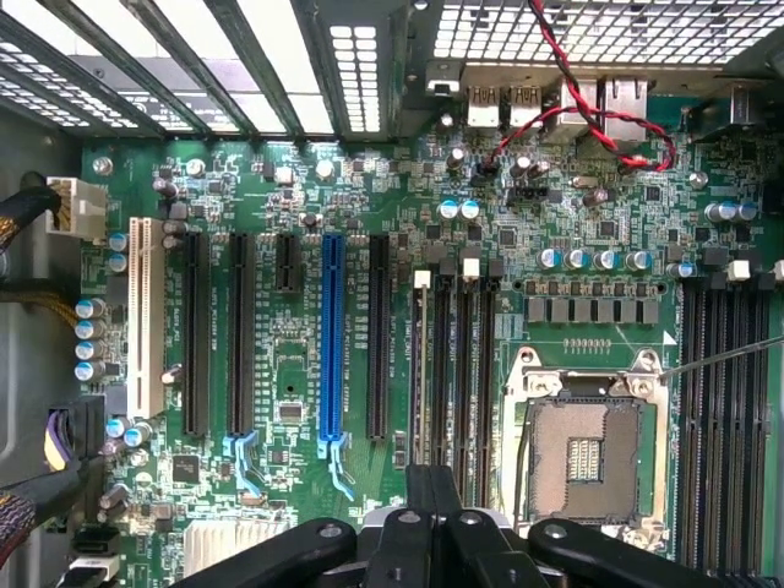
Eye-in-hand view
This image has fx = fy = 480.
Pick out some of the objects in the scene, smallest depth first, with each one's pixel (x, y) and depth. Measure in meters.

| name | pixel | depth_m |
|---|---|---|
| white PCI slot | [146, 252] | 0.203 |
| cylindrical capacitor | [163, 186] | 0.206 |
| cylindrical capacitor | [85, 328] | 0.209 |
| cylindrical capacitor | [85, 350] | 0.210 |
| cylindrical capacitor | [86, 371] | 0.210 |
| black PCIe slot | [241, 246] | 0.210 |
| cylindrical capacitor | [118, 262] | 0.210 |
| black PCIe slot | [379, 341] | 0.210 |
| cylindrical capacitor | [93, 308] | 0.211 |
| cylindrical capacitor | [115, 428] | 0.211 |
| cylindrical capacitor | [447, 210] | 0.211 |
| cylindrical capacitor | [140, 434] | 0.212 |
| cylindrical capacitor | [548, 259] | 0.212 |
| cylindrical capacitor | [575, 259] | 0.212 |
| cylindrical capacitor | [725, 211] | 0.212 |
| cylindrical capacitor | [684, 270] | 0.212 |
| cylindrical capacitor | [638, 261] | 0.212 |
| cylindrical capacitor | [603, 260] | 0.213 |
| black PCIe slot | [196, 287] | 0.213 |
| cylindrical capacitor | [119, 493] | 0.216 |

